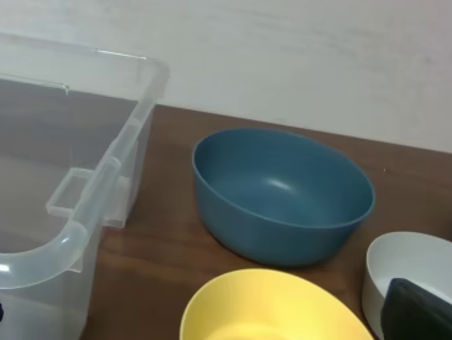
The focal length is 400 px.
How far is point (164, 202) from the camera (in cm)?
40.9
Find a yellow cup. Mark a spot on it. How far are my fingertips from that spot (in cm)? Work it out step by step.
Where the fingertips would meet: at (183, 308), depth ≈ 9.5 cm
Yellow cup: at (271, 334), depth ≈ 28.4 cm
Forward = object depth - fingertip depth = 28.4 - 9.5 = 18.9 cm
Right of the fingertips ≈ 6.2 cm
Down from the fingertips ≈ 8.8 cm
Total distance = √(forward² + right² + down²) = √(18.9² + 6.2² + 8.8²) = 21.8 cm
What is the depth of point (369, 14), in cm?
51.5
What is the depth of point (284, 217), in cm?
41.4
